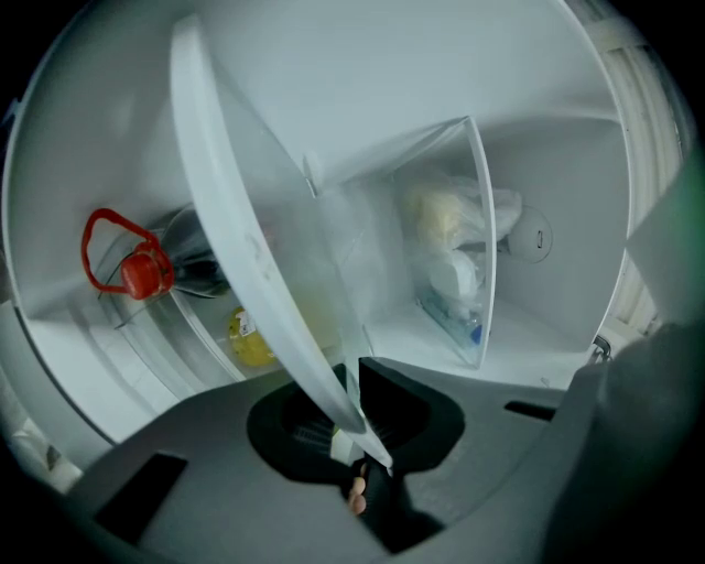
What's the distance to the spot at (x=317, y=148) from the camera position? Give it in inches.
It's 5.6in away.

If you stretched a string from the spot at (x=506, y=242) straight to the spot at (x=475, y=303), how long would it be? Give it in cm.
About 18.6cm.

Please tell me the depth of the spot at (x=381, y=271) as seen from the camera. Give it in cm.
Approximately 47.7cm.

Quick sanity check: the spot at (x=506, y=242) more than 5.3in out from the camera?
yes

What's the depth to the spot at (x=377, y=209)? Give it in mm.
I'd estimate 416mm.

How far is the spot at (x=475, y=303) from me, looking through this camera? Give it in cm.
About 29.6cm.

